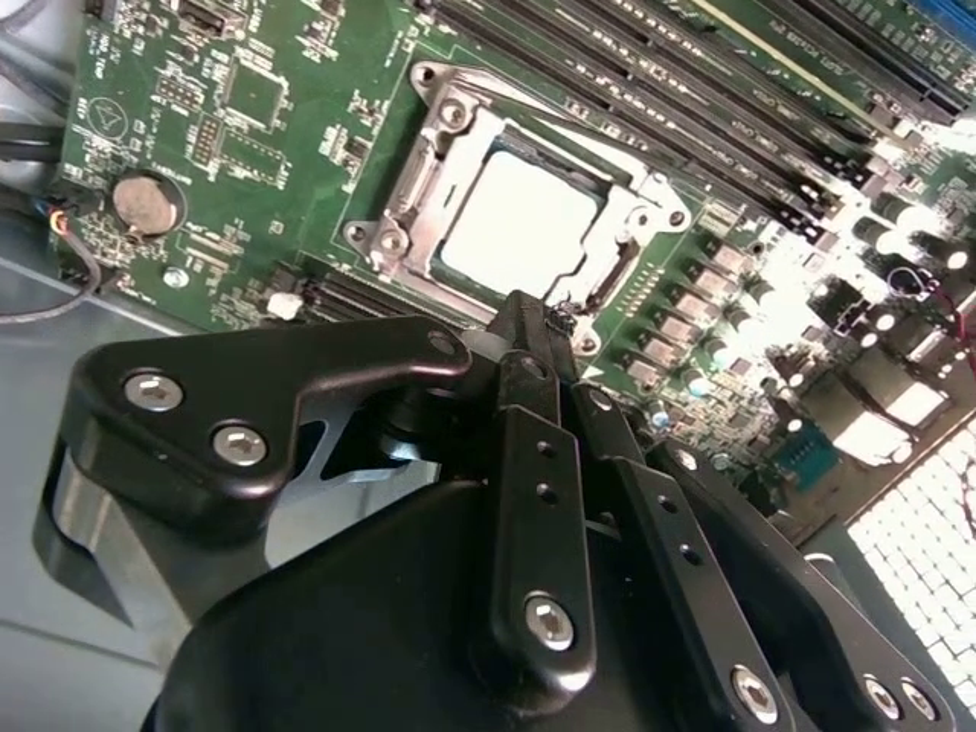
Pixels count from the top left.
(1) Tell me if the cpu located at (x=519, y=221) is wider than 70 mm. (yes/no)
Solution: No
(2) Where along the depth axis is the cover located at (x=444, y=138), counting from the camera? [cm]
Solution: 18.7
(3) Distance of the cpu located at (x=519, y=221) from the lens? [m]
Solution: 0.198
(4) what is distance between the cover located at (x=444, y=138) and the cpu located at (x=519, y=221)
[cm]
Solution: 3.5
